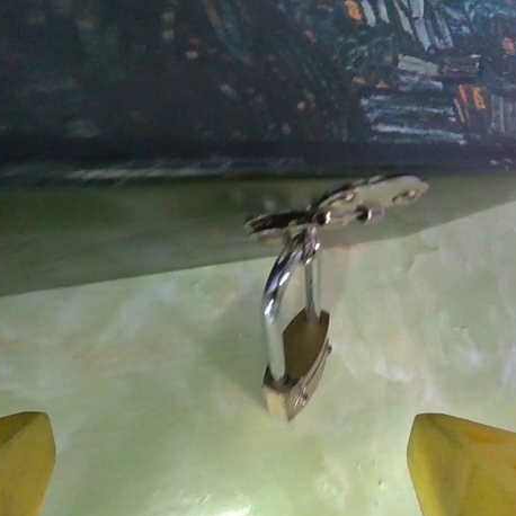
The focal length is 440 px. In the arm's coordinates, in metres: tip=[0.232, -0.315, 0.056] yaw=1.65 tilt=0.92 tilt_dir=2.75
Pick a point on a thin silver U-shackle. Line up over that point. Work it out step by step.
Thin silver U-shackle: at (273, 319)
Spot straight below the gripper: (159, 404)
Error right in the image ≈ 0.004 m
Error up in the image ≈ 0.018 m
Image right, in the arm's axes = (cos(yaw), sin(yaw)) = (cos(1.65), sin(1.65)) = (-0.079, 0.997)
Image up, in the arm's axes = (-sin(yaw), cos(yaw)) = (-0.997, -0.079)
Move = error right × image right + error up × image up = 0.004 × (-0.079, 0.997) + 0.018 × (-0.997, -0.079) = (-0.018, 0.003) m
Goal = tip + move = (0.232, -0.315) + (-0.018, 0.003) = (0.214, -0.312) m
Length of the move = √((-0.018)² + 0.003²) = 0.018 m
Lined up to begin with (within 0.02 m)? 0.018 < 0.02, so yes
